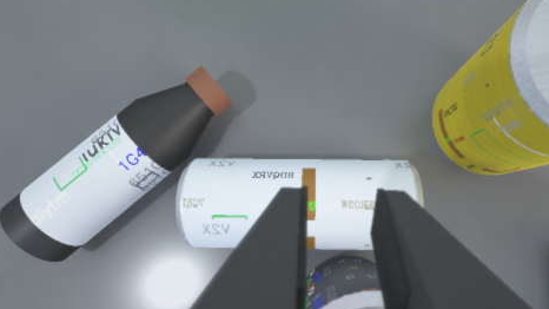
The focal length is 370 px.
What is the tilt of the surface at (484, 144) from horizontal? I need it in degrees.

90 deg

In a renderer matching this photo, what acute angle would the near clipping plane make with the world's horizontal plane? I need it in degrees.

11 deg

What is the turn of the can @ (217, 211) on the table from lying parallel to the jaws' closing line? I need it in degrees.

1 deg

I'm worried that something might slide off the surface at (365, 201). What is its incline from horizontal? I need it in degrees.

2 deg

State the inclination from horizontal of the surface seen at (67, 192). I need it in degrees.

10 deg

